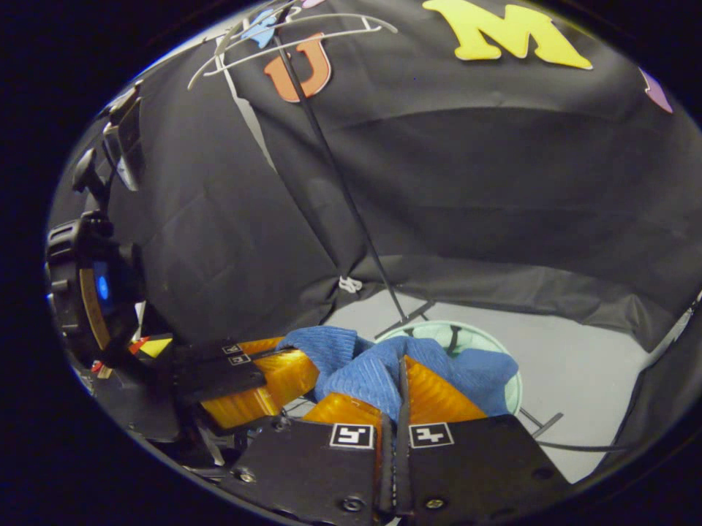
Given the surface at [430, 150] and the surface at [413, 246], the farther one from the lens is the surface at [413, 246].
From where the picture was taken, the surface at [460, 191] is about 0.589 metres away.
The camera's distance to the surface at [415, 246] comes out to 0.865 metres.
